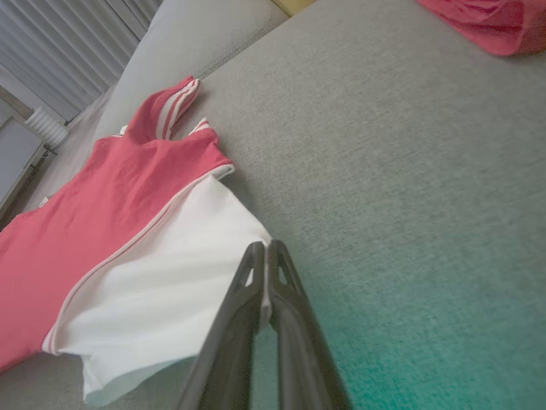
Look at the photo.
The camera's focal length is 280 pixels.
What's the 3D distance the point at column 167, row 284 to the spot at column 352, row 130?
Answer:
Best guess: 0.135 m.
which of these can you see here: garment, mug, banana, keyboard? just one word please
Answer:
garment
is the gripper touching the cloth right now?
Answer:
yes, its tips are closed on the edge of the white part.
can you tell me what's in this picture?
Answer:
a gripper is holding the edge of a red and white garment that's lying on a grey fabric surface, with another bit of red fabric off in the corner.
